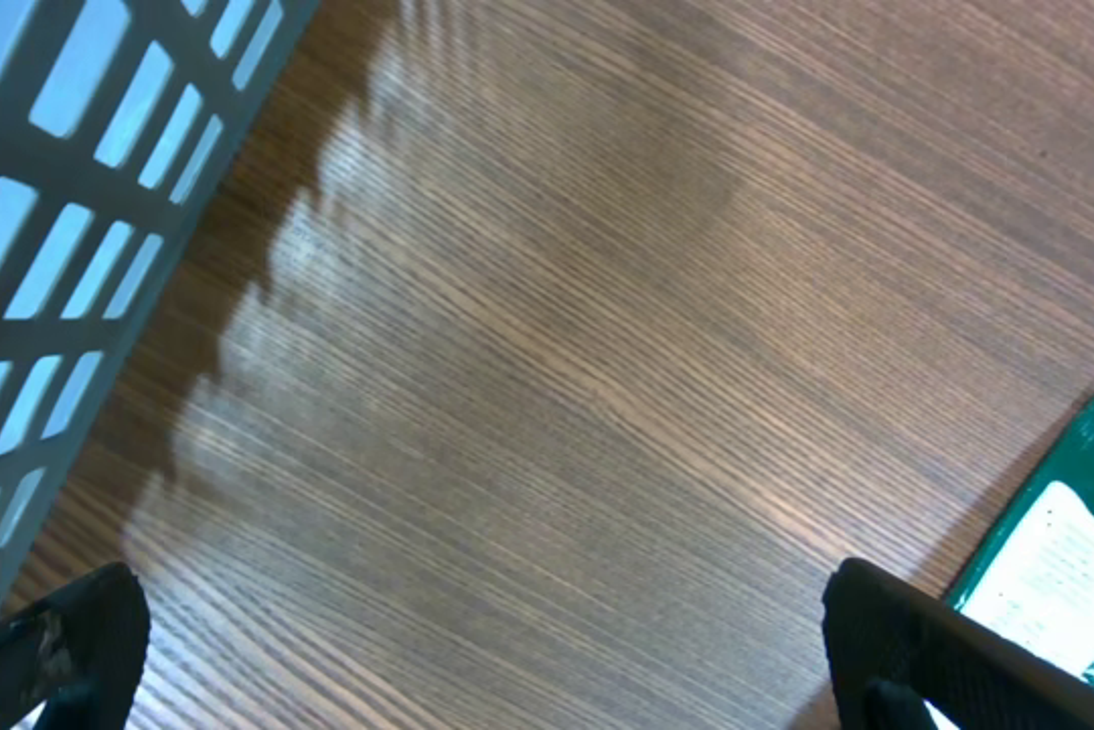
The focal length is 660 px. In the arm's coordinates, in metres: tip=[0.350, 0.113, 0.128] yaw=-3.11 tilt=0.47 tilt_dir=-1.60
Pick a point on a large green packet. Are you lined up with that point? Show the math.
Large green packet: at (1044, 587)
Going straight down, the gripper lands at: (473, 467)
Error right in the picture ≈ 0.215 m
Error up in the picture ≈ -0.043 m
Picture right, in the arm's axes = (cos(yaw), sin(yaw)) = (cos(-3.11), sin(-3.11)) = (-1.000, -0.032)
Picture up, in the arm's axes = (-sin(yaw), cos(yaw)) = (0.032, -1.000)
Move = error right * picture right + error up * picture up = 0.215 * (-1.000, -0.032) + (-0.043) * (0.032, -1.000) = (-0.216, 0.036) m
Goal = tip + move = (0.350, 0.113) + (-0.216, 0.036) = (0.134, 0.149) m
Length of the move = sqrt((-0.216)^2 + 0.036^2) = 0.219 m
Lined up (within 0.02 m)? 0.219 >= 0.02, so no
